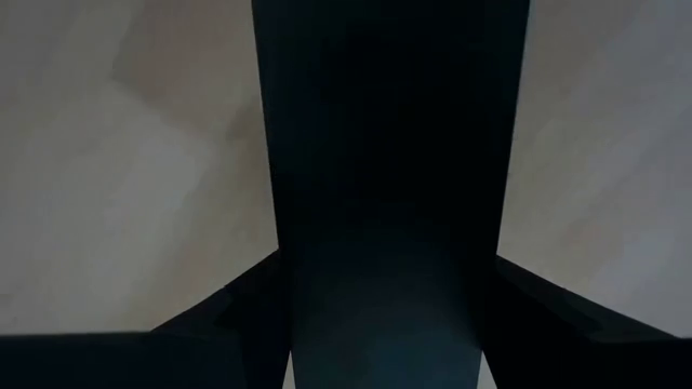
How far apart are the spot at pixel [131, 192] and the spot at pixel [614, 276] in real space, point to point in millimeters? 196
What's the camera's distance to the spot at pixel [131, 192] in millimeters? 131
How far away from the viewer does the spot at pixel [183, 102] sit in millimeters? 121
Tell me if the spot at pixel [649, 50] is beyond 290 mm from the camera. no
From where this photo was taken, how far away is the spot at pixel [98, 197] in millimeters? 132
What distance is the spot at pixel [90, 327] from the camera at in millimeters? 151
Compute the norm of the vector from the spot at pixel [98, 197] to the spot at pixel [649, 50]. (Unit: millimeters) 202
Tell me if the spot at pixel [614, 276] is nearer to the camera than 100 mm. no
